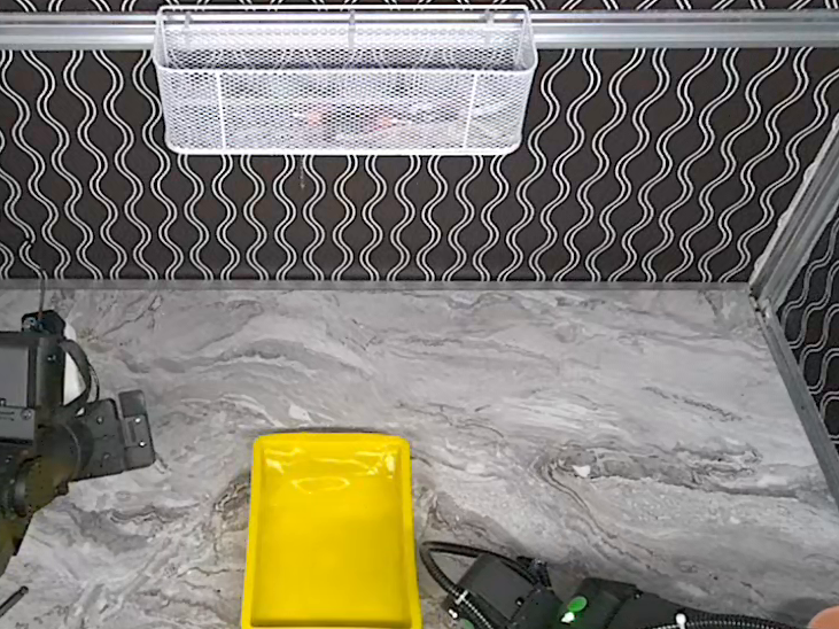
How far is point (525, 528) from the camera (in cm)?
99.2
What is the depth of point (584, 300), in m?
1.223
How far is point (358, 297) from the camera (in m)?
1.223
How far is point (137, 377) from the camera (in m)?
1.127
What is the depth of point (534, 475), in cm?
103.5
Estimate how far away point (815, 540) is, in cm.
97.6
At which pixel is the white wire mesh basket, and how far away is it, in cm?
(381, 74), 61.2 cm
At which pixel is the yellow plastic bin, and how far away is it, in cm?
(332, 558), 97.1 cm
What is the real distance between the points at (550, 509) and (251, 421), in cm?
37.8
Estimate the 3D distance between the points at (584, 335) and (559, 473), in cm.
23.3
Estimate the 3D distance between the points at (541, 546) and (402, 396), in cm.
25.8
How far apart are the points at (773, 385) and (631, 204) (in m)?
0.301
